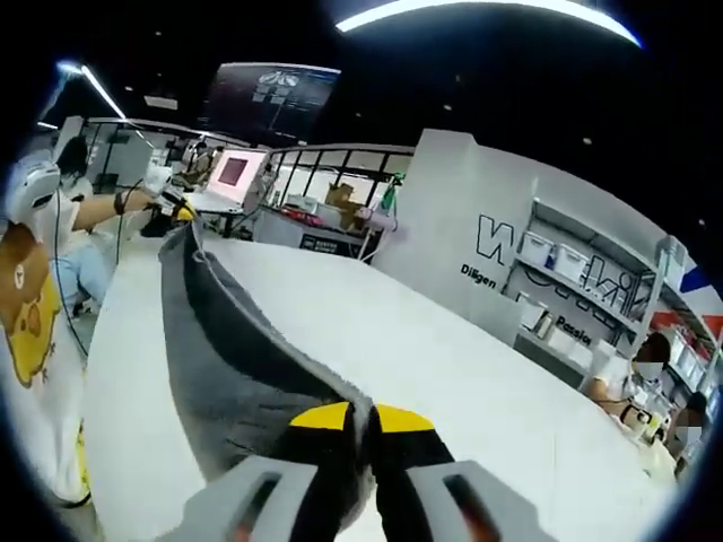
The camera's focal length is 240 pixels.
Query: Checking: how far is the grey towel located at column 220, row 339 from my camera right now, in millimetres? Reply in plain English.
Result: From the viewpoint of this photo, the grey towel located at column 220, row 339 is 267 millimetres away.
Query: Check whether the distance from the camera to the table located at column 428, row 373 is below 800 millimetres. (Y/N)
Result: Y.
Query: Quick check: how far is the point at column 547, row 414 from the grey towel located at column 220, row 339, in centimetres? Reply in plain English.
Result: The Euclidean distance from the point at column 547, row 414 to the grey towel located at column 220, row 339 measures 72.0 centimetres.
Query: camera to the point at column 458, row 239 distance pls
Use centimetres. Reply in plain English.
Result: From where the picture was taken, the point at column 458, row 239 is about 259.6 centimetres away.
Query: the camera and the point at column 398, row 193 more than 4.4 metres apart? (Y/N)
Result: N.
